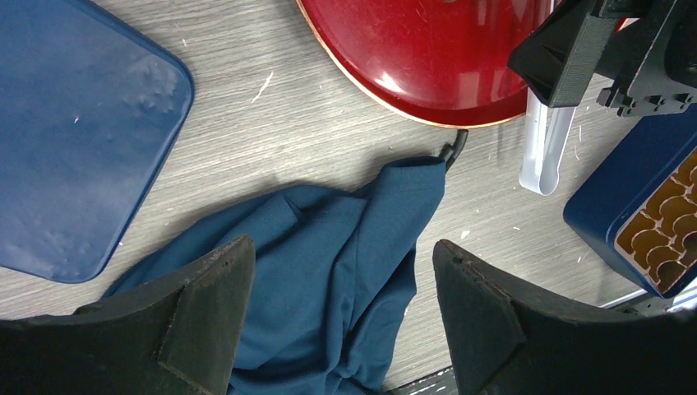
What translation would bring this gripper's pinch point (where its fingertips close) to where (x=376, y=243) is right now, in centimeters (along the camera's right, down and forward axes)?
(2.6, 1.9, 14.7)

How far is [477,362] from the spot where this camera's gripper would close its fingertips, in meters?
0.07

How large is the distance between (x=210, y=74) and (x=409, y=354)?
0.36 metres

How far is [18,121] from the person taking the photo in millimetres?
213

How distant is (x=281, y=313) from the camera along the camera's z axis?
273mm

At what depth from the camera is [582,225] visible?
376 mm

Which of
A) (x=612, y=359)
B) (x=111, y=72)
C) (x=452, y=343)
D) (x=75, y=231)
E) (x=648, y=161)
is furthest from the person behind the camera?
(x=648, y=161)

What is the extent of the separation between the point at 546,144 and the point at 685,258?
0.970 ft

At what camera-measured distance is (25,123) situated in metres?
0.21

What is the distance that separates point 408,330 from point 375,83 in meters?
0.27

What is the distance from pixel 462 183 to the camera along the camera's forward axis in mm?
338

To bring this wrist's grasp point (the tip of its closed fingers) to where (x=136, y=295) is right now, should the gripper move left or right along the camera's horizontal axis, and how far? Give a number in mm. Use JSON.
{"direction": "left", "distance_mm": 48}

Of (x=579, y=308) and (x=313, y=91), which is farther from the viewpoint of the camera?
(x=313, y=91)

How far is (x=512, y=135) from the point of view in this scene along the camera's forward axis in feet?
1.09

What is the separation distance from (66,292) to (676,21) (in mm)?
418

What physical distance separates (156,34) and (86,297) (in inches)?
8.14

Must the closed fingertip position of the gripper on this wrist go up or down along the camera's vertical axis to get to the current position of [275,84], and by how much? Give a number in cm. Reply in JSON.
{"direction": "up", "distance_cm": 10.1}

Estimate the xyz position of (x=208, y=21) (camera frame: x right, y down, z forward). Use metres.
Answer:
(-0.090, -0.115, 0.227)

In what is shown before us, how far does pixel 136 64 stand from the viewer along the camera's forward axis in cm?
21.7

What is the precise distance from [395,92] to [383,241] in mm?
121

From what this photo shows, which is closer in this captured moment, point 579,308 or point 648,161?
point 579,308

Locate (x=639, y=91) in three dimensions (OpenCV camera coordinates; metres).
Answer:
(0.158, -0.059, 0.191)

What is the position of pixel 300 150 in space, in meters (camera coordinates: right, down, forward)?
(-0.038, -0.039, 0.279)

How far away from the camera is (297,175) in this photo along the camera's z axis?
0.29 m

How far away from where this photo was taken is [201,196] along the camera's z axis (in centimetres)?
27.1

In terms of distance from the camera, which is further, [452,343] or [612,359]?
[452,343]

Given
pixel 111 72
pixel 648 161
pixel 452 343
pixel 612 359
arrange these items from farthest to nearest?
1. pixel 648 161
2. pixel 111 72
3. pixel 452 343
4. pixel 612 359
